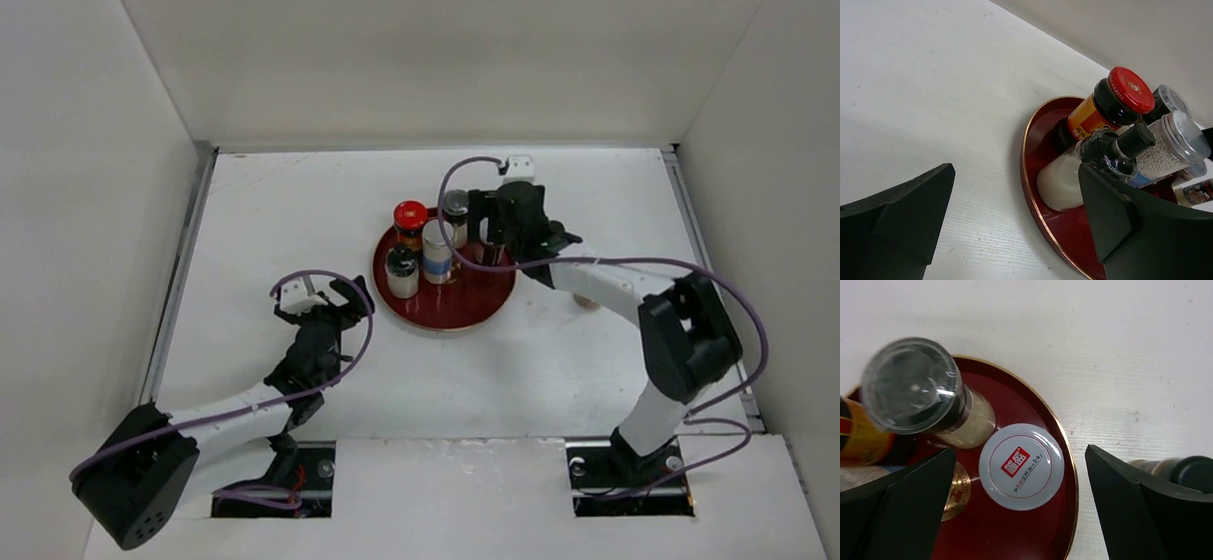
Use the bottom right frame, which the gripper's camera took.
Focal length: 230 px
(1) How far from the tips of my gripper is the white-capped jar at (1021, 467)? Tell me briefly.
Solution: It's 1.9 cm.
